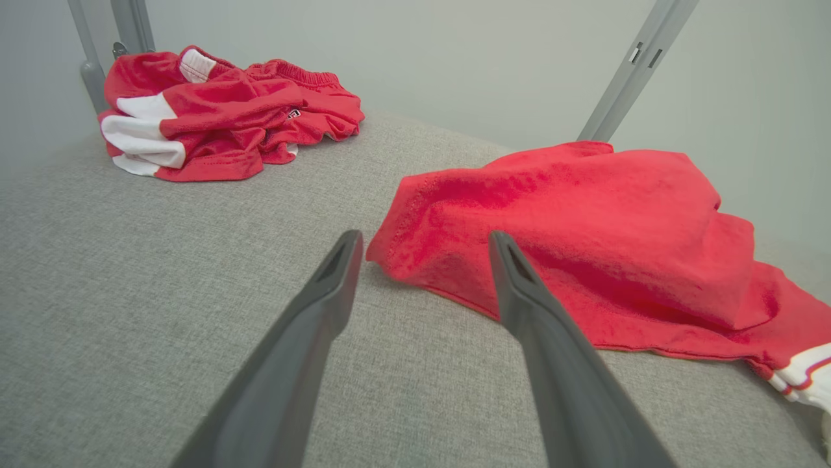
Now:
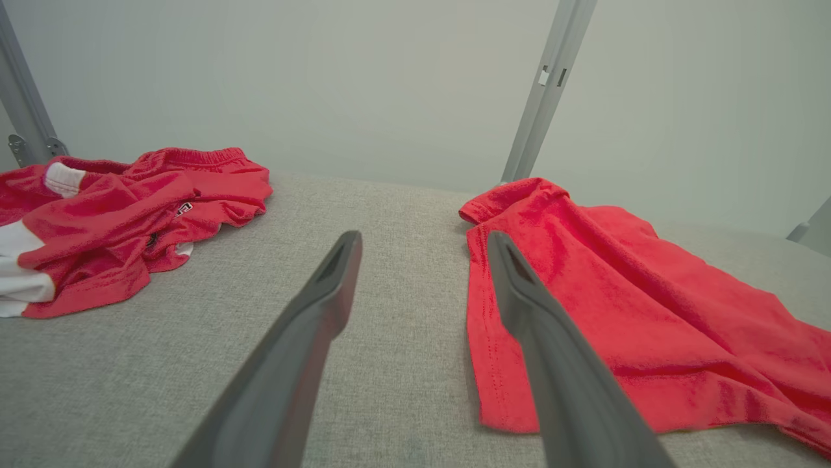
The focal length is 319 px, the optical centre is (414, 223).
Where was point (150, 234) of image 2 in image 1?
[266, 128]
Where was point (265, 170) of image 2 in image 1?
[357, 98]
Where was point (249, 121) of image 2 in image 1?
[332, 59]
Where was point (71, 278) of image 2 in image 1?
[198, 152]
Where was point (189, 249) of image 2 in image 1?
[295, 151]
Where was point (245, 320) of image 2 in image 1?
[347, 215]
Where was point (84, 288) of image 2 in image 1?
[209, 162]
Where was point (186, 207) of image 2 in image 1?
[294, 113]
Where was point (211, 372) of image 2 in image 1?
[319, 249]
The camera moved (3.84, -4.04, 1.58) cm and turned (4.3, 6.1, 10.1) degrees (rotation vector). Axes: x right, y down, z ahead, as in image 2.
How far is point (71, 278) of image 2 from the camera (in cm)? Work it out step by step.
Same point in image 1: (198, 152)
Lens distortion: too large to triangulate
Depth ≈ 19.6 cm
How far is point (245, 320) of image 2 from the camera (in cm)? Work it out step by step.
Same point in image 1: (347, 215)
Lens distortion: small
Corrected for the turn = (347, 215) rotated by (-4.3, -6.1, -10.1) degrees = (312, 254)
Disparity in x = 312 - 245 = 67 px
Pixels from centre = 312 - 414 = -102 px
Depth = (focal length * move right - pixels from centre * move ahead) / disparity = (319 * 3.84 - (-102) * 1.58) / 67 = (1224.96 - (-161.16)) / 67 = 1386.12 / 67 = 20.7 cm
